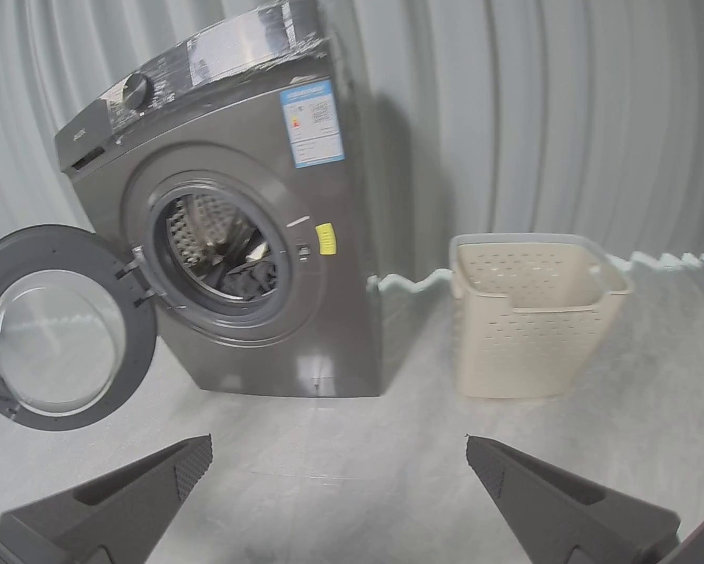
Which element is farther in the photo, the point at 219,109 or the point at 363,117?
the point at 363,117

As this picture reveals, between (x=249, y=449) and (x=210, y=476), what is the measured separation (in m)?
0.130

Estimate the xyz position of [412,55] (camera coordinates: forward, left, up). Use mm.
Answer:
(674, -187, 667)

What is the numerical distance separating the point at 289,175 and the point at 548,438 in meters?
0.786

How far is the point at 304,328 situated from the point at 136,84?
0.540 metres

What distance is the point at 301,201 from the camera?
1.359ft

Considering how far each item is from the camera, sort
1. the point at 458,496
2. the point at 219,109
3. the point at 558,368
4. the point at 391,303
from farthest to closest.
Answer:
the point at 391,303 → the point at 558,368 → the point at 458,496 → the point at 219,109

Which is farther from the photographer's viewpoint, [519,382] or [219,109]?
[519,382]

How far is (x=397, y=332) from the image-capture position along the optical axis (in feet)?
2.967

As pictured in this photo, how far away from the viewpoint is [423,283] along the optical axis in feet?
3.588

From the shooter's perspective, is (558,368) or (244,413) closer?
(558,368)

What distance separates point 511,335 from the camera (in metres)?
0.513

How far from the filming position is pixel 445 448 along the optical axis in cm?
55.9

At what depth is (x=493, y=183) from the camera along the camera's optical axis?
34.62 inches

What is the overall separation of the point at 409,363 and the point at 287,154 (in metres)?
0.655

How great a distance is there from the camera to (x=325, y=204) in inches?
16.27

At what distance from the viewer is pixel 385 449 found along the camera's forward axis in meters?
0.581

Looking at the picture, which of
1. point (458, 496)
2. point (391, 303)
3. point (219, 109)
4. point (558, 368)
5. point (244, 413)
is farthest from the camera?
point (391, 303)

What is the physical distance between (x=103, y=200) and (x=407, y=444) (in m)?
0.865

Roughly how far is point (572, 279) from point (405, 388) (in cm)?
54.9

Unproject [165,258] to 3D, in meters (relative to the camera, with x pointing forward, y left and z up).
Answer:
(0.525, 0.408, 0.058)

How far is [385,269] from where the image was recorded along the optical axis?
3.571 ft

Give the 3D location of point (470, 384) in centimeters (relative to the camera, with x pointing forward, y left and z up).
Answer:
(62.7, -29.7, -24.9)
